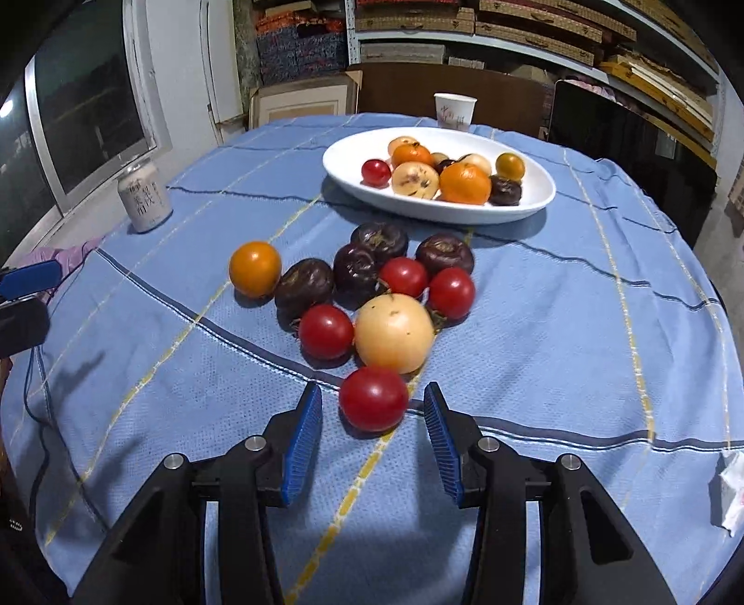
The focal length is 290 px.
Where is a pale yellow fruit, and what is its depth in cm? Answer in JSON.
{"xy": [394, 328], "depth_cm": 13.3}
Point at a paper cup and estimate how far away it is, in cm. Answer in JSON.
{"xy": [453, 108], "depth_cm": 36.2}
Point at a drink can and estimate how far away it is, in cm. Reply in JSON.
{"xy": [143, 196], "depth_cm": 24.5}
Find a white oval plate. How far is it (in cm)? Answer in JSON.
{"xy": [344, 158], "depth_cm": 29.2}
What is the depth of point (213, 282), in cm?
20.2
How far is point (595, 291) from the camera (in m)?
0.182
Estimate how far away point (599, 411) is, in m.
0.122
